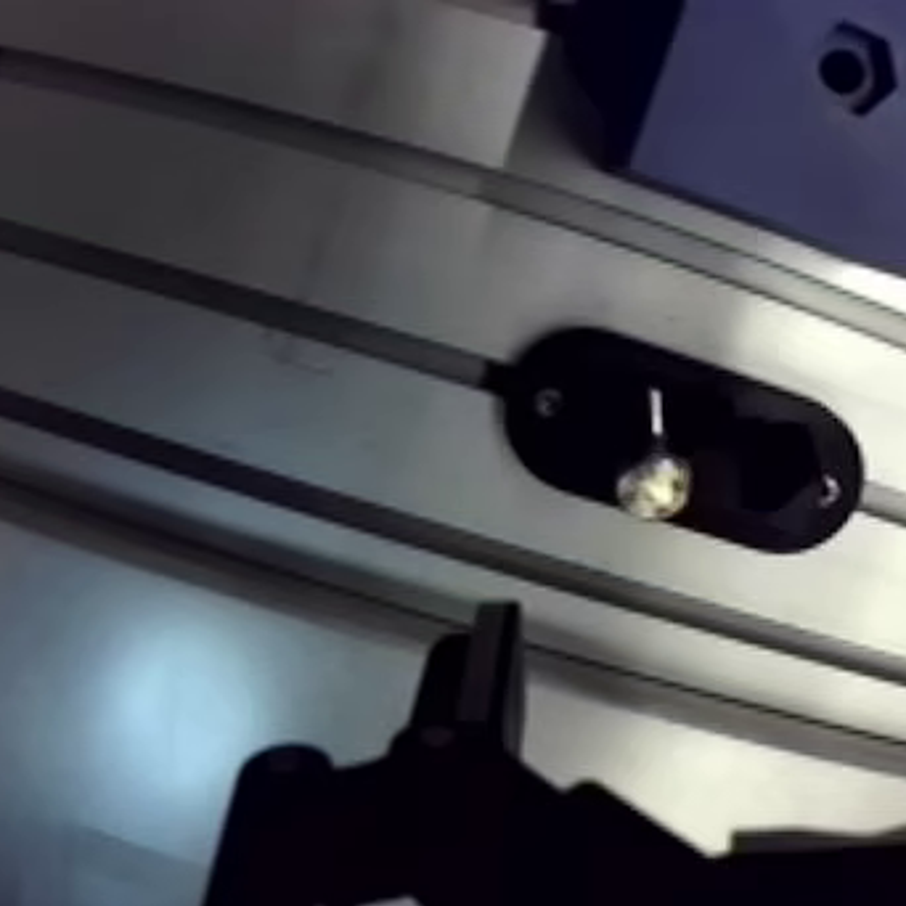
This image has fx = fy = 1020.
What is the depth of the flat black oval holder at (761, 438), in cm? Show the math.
True size ≈ 11.2 cm
Edges: (487, 377), (858, 501)
Size in the image = √((858 − 487)² + (501 − 377)²) = 391 px
Distance = focal length × true size ÷ size in the image = 1020 × 11.2 ÷ 391 = 29.2 cm
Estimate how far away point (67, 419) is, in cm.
27.7
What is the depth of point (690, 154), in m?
0.196
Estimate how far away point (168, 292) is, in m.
0.268
